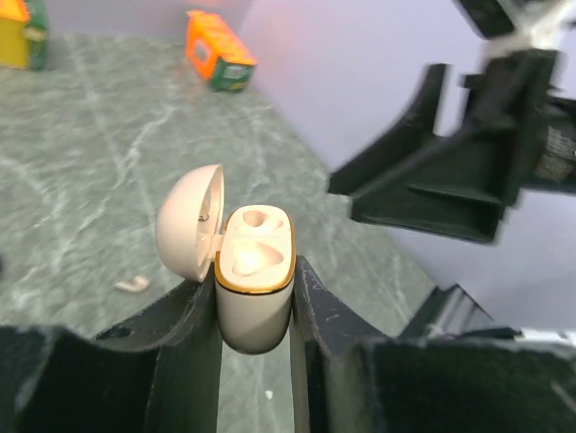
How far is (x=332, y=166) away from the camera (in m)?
0.84

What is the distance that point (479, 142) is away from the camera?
214 millimetres

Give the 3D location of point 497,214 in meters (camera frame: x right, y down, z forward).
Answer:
(0.114, -0.001, 0.217)

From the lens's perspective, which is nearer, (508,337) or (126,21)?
(508,337)

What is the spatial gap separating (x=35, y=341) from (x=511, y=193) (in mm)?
226

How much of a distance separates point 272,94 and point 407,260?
46.2cm

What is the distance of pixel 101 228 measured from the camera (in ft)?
1.45

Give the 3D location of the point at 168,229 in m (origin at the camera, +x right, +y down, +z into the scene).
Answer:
(-0.031, 0.003, 0.102)

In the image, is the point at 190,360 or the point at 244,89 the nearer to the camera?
the point at 190,360

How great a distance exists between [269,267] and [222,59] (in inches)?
26.99

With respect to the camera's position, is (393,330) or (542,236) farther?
(542,236)

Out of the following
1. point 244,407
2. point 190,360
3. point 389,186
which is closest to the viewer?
point 190,360

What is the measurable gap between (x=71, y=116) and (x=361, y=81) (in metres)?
0.51

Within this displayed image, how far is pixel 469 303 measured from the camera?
0.75 m

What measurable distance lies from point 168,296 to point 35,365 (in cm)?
6.7

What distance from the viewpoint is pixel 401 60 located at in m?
0.69

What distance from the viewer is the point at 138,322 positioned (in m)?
0.08

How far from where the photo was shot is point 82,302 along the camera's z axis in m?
0.38

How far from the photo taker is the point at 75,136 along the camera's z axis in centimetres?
50.6

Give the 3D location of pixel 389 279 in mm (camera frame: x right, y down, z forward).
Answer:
(172, 107, 668)

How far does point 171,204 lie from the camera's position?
4.19 inches

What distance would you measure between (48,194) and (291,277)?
0.43 meters

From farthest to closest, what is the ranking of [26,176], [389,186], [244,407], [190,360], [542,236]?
[542,236] > [26,176] > [244,407] > [389,186] > [190,360]
